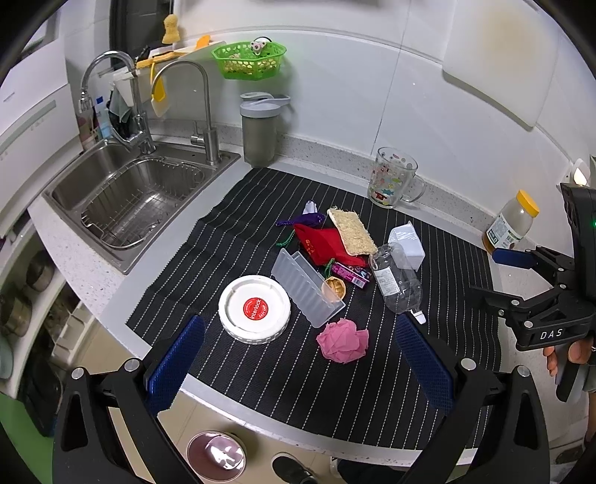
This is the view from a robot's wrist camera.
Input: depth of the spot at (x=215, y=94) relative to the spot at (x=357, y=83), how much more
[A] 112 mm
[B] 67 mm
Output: A
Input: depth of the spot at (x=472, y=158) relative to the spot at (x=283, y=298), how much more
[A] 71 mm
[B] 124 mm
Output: A
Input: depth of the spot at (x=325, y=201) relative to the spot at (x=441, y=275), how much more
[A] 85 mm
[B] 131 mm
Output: A
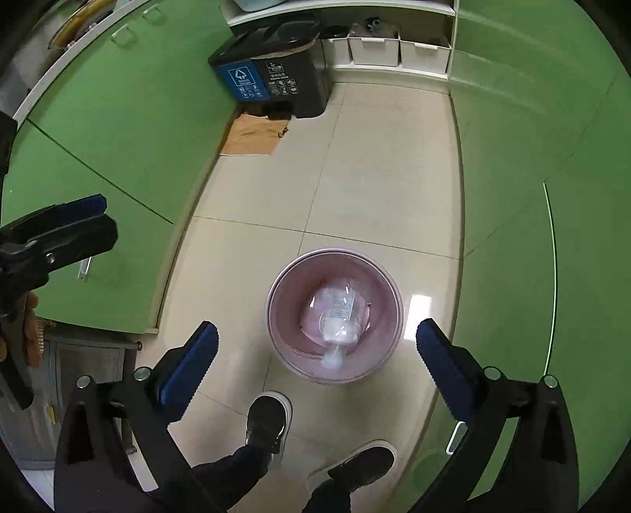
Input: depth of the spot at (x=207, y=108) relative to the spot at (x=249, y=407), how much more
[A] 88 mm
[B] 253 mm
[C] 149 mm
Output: C
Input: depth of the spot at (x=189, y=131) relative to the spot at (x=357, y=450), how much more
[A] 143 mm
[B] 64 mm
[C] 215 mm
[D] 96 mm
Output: C
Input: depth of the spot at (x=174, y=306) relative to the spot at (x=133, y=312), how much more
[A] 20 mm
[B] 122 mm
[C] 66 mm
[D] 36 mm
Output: B
